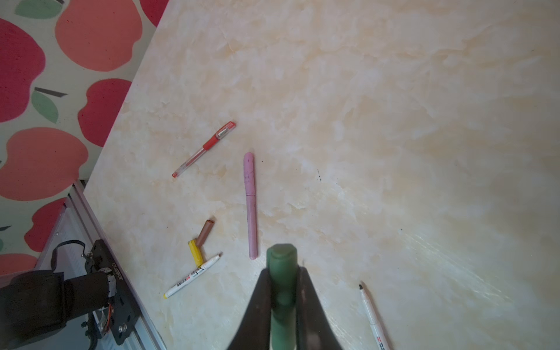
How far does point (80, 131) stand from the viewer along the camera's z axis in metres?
0.495

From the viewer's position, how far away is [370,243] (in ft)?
0.696

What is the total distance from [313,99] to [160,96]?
1.132 ft

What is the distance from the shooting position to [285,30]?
302 mm

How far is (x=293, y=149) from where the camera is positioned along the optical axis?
0.878 ft

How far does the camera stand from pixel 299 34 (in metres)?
0.291

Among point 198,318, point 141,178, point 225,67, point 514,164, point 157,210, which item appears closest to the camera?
point 514,164

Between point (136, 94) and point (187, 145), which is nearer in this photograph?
point (187, 145)

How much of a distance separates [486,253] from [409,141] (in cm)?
11.3

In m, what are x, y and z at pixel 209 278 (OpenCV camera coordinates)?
(-0.112, 0.159, 0.296)

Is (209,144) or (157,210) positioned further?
(157,210)

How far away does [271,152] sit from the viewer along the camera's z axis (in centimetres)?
28.2

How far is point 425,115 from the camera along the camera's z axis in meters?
0.208

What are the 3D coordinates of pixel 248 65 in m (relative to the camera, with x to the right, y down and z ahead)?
(-0.058, -0.156, 0.325)

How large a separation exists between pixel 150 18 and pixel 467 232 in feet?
2.386

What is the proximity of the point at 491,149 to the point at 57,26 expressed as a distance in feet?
2.376

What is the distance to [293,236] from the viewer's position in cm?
24.9

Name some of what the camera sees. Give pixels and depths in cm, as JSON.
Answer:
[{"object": "dark green cap", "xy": [281, 266], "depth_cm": 8.3}]
